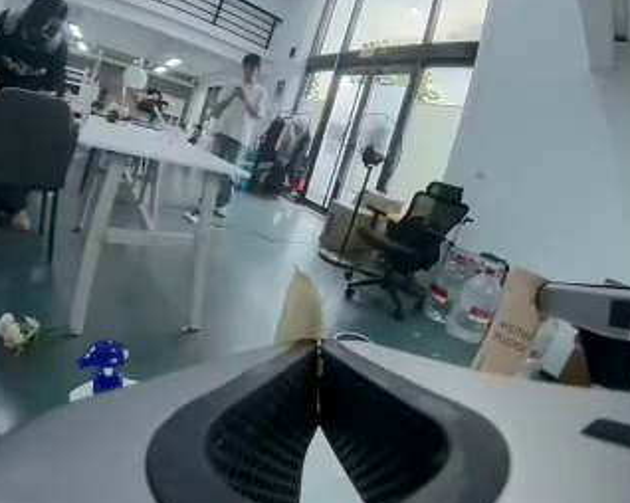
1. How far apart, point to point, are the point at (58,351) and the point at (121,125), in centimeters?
Looks like 114.8 centimeters.
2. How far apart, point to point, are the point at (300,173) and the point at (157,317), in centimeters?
Looks like 364.9 centimeters.
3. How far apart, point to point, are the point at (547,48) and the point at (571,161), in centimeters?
Looks like 111.1 centimeters.
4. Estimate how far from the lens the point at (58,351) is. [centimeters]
I'd say 84.5 centimeters.
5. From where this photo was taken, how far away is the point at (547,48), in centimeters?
194.8 centimeters.
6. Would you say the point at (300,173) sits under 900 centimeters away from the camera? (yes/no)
Yes
